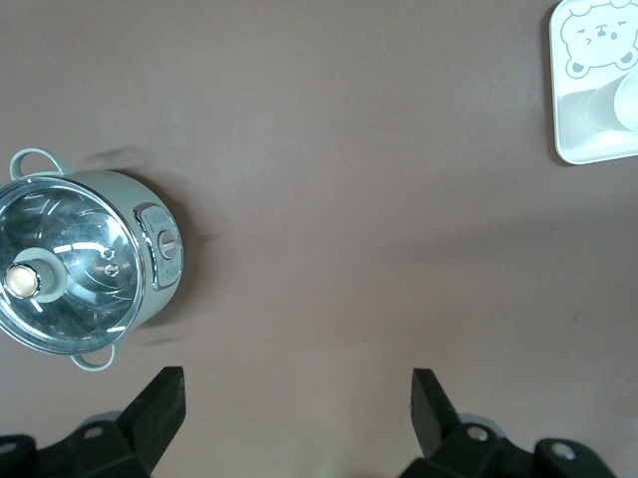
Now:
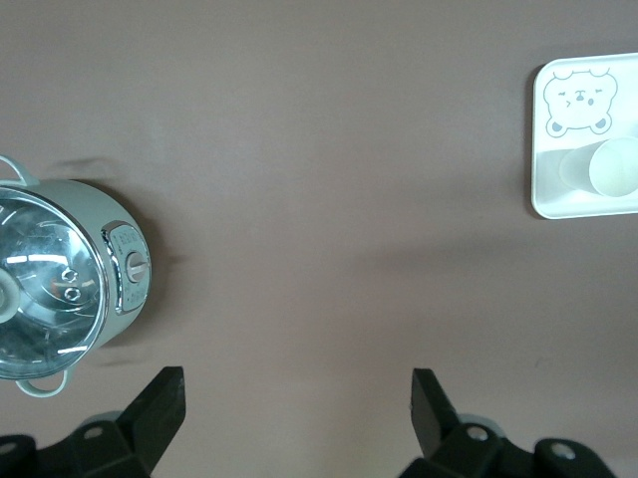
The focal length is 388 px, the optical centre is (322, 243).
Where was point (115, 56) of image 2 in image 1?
[132, 48]
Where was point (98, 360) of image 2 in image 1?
[142, 339]
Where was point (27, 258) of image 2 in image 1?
[71, 247]
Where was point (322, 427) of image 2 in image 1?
[359, 394]
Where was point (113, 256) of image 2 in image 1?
[146, 237]
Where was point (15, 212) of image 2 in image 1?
[58, 203]
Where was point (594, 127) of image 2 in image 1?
[620, 63]
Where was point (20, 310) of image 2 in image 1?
[66, 291]
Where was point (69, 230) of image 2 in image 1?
[106, 217]
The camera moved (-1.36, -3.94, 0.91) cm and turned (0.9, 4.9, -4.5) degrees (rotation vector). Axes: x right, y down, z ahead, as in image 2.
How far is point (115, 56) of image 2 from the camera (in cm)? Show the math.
Same point in image 1: (132, 48)
Lens distortion: small
With the camera's turn undone = (132, 48) rotated by (-0.9, -4.9, 4.5) degrees = (107, 31)
Disparity in y = 31 - 56 = -25 px
Pixels from centre = 31 - 243 = -212 px
Depth = (focal length × move down - pixels from centre × move ahead) / disparity = (388 × (-3.94) - (-212) × 0.91) / (-25) = (-1528.72 - (-192.92)) / (-25) = -1335.8 / (-25) = 53.4 cm
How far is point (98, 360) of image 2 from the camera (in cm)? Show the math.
Same point in image 1: (142, 339)
Lens distortion: small
With the camera's turn undone = (142, 339) rotated by (-0.9, -4.9, 4.5) degrees = (91, 334)
Disparity in y = 334 - 360 = -26 px
Pixels from centre = 334 - 243 = 91 px
Depth = (focal length × move down - pixels from centre × move ahead) / disparity = (388 × (-3.94) - 91 × 0.91) / (-26) = (-1528.72 - 82.81) / (-26) = -1611.53 / (-26) = 62.0 cm
